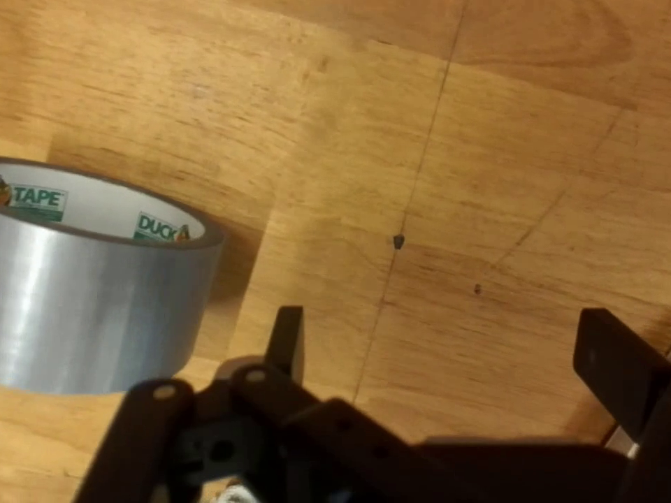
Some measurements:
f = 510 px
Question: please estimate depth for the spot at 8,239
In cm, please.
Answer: That's 13.5 cm.

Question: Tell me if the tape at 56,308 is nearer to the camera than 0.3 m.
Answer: Yes

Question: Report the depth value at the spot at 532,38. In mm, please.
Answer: About 209 mm from the camera.

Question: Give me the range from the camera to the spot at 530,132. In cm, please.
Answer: Approximately 21.6 cm.

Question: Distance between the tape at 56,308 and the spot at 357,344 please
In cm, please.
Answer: 13.2 cm

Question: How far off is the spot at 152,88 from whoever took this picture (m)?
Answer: 0.213 m from the camera.

